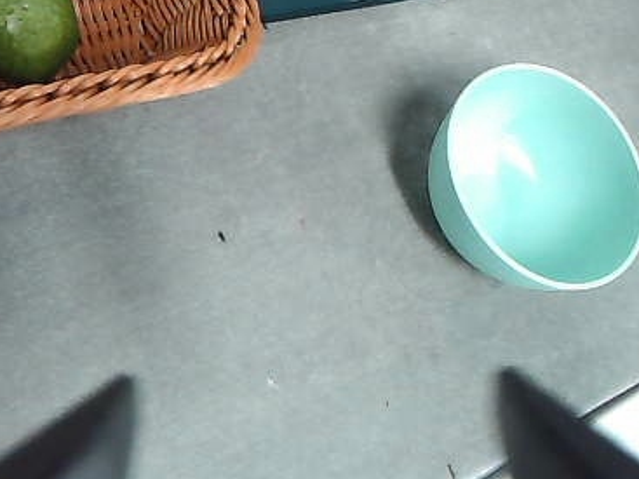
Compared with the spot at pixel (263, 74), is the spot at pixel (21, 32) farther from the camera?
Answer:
no
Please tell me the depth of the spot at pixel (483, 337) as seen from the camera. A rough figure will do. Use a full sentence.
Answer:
In camera coordinates, the spot at pixel (483, 337) has a depth of 0.42 meters.
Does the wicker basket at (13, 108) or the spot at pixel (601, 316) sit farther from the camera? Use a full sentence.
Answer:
Of the two, the wicker basket at (13, 108) and the spot at pixel (601, 316), the farther is the spot at pixel (601, 316).
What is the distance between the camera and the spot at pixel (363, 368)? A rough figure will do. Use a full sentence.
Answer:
From where the picture was taken, the spot at pixel (363, 368) is about 0.38 meters away.
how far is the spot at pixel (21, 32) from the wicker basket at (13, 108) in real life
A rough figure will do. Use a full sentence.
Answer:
The distance of the wicker basket at (13, 108) from the spot at pixel (21, 32) is about 0.03 meters.
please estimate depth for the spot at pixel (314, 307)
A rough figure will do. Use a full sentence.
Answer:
Relative to the camera, the spot at pixel (314, 307) sits at a depth of 0.38 meters.
